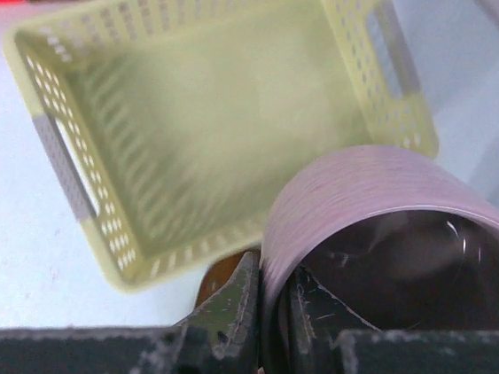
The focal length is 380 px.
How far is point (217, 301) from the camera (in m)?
0.094
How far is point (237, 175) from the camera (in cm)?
38.0
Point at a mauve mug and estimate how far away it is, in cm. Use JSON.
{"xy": [403, 243], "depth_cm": 16.7}
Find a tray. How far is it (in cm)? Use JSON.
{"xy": [192, 95], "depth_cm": 36.9}
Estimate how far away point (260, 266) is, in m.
0.122
